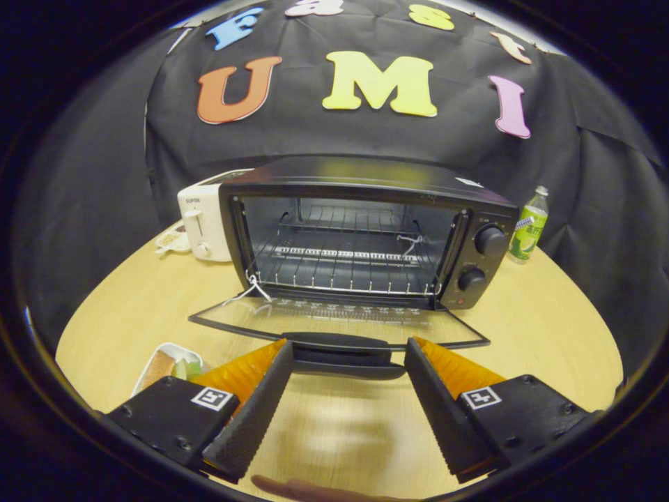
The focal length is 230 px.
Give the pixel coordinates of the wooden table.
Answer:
(553,328)

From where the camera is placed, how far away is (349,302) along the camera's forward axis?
0.295 meters

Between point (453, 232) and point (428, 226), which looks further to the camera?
point (428, 226)

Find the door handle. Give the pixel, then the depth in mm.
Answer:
(344, 346), 141 mm

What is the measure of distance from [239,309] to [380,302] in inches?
7.83

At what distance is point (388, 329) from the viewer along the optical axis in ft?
0.878

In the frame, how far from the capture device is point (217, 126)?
581mm

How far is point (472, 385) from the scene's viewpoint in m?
0.070

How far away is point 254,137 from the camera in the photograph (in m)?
0.600

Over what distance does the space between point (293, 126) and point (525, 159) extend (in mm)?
819

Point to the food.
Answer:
[161, 365]

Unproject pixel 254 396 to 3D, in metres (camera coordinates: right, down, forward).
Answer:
(-0.036, 0.071, 0.075)

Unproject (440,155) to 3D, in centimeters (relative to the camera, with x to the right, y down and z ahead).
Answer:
(31.9, -34.3, 59.0)

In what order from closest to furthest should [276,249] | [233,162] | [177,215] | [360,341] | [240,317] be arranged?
[360,341] < [240,317] < [276,249] < [233,162] < [177,215]

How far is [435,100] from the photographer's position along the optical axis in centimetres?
51.6

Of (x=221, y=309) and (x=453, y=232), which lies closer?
(x=453, y=232)

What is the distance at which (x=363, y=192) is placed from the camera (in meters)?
0.208

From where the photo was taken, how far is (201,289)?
0.337 metres

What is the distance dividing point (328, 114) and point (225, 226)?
0.550 m

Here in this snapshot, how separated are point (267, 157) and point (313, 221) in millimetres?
348
